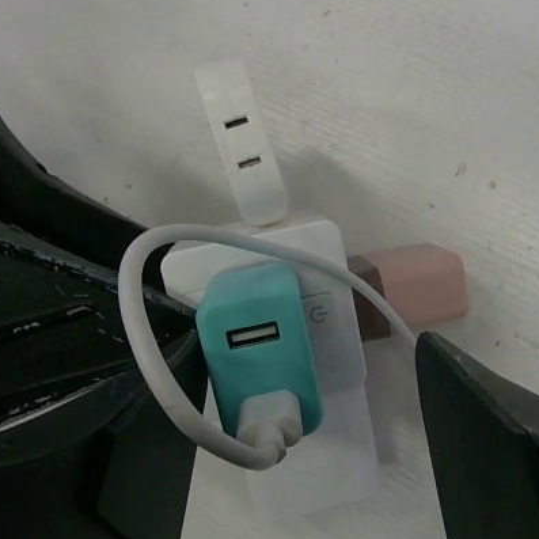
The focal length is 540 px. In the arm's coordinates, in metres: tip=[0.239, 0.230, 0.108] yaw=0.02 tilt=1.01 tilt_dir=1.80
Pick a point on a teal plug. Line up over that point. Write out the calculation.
Teal plug: pixel (264, 346)
Going straight down, the gripper lands at: (311, 345)
Error right in the picture ≈ -0.005 m
Error up in the picture ≈ 0.000 m
Picture right, in the arm's axes = (cos(yaw), sin(yaw)) = (cos(0.02), sin(0.02)) = (1.000, 0.020)
Picture up, in the arm's axes = (-sin(yaw), cos(yaw)) = (-0.020, 1.000)
Move = error right × picture right + error up × picture up = -0.005 × (1.000, 0.020) + 0.000 × (-0.020, 1.000) = (-0.005, 0.000) m
New position = tip + move = (0.239, 0.230) + (-0.005, 0.000) = (0.234, 0.230) m
Distance to move = √((-0.005)² + 0.000²) = 0.005 m
Lined up before the move (within 0.02 m)? 0.005 < 0.02, so yes
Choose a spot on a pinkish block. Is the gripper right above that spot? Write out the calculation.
Pinkish block: pixel (420, 284)
Going straight down, the gripper lands at: (311, 345)
Error right in the picture ≈ 0.023 m
Error up in the picture ≈ 0.022 m
Picture right, in the arm's axes = (cos(yaw), sin(yaw)) = (cos(0.02), sin(0.02)) = (1.000, 0.020)
Picture up, in the arm's axes = (-sin(yaw), cos(yaw)) = (-0.020, 1.000)
Move = error right × picture right + error up × picture up = 0.023 × (1.000, 0.020) + 0.022 × (-0.020, 1.000) = (0.023, 0.022) m
New position = tip + move = (0.239, 0.230) + (0.023, 0.022) = (0.262, 0.252) m
Distance to move = √(0.023² + 0.022²) = 0.032 m
Lined up (within 0.02 m)? 0.032 ≥ 0.02, so no
